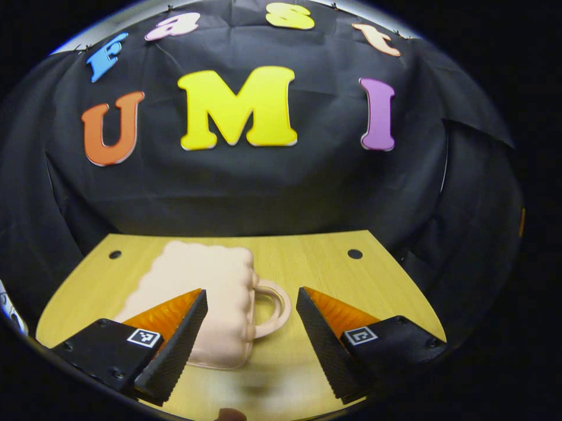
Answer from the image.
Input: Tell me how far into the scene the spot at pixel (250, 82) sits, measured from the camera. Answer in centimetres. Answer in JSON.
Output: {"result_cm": 38.2}
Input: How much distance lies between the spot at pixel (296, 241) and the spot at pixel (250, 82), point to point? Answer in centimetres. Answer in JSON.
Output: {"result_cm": 56.9}
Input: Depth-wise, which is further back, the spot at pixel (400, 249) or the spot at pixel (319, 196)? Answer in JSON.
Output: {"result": "spot at pixel (400, 249)"}
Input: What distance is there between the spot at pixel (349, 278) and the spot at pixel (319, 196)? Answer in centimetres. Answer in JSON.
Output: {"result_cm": 28.6}
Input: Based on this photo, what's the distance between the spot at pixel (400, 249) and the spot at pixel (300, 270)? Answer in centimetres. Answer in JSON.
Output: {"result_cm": 53.9}
